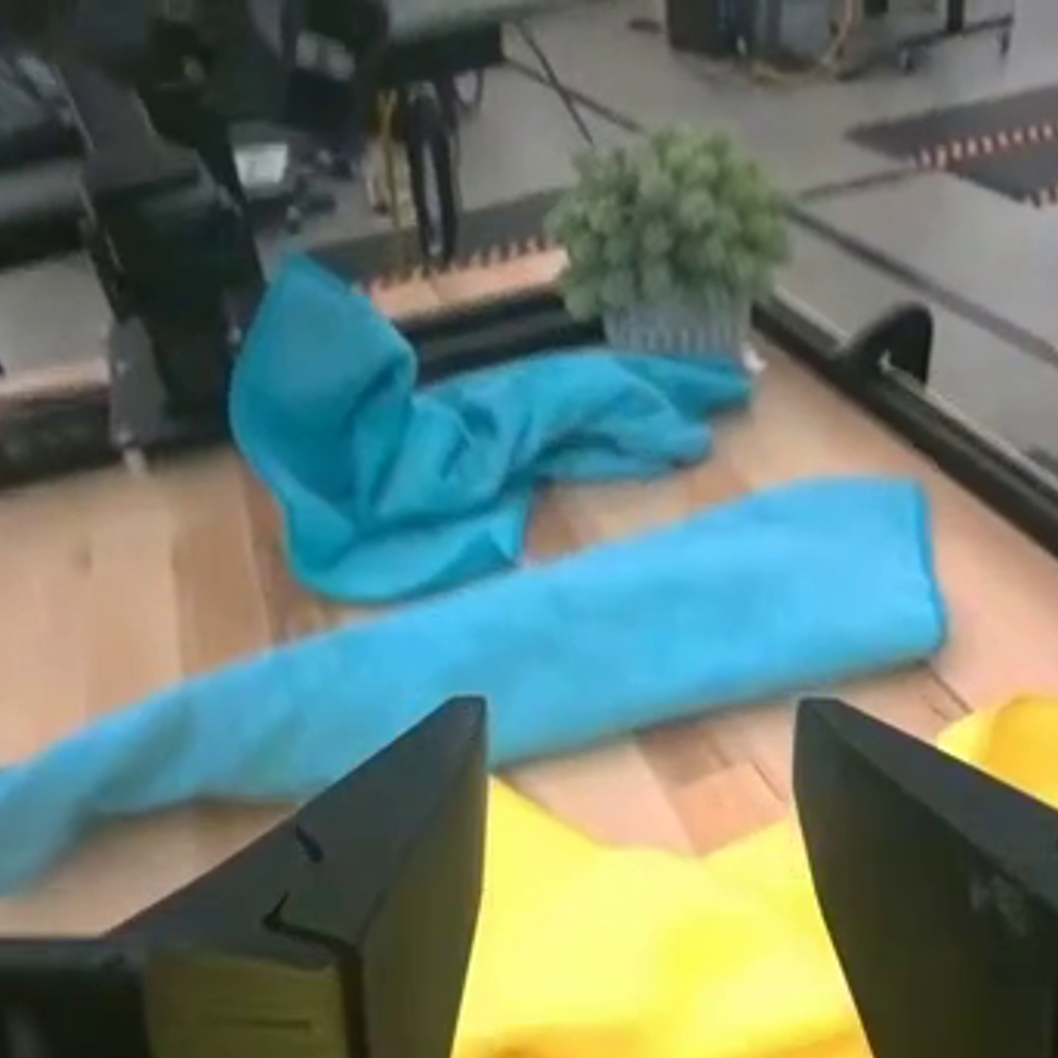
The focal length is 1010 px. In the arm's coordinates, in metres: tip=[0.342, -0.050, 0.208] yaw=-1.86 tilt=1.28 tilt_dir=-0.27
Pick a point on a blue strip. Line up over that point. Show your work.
Blue strip: pixel (479, 667)
Going straight down, the gripper lands: below the picture
Error right in the picture ≈ -0.053 m
Error up in the picture ≈ 0.231 m
Picture right, in the arm's axes = (cos(yaw), sin(yaw)) = (cos(-1.86), sin(-1.86)) = (-0.285, -0.958)
Picture up, in the arm's axes = (-sin(yaw), cos(yaw)) = (0.958, -0.285)
Move = error right × picture right + error up × picture up = -0.053 × (-0.285, -0.958) + 0.231 × (0.958, -0.285) = (0.236, -0.015) m
New position = tip + move = (0.342, -0.050) + (0.236, -0.015) = (0.578, -0.065) m
Length of the move = √(0.236² + (-0.015)²) = 0.236 m
Lined up before moving (within 0.02 m)? 0.236 ≥ 0.02, so no
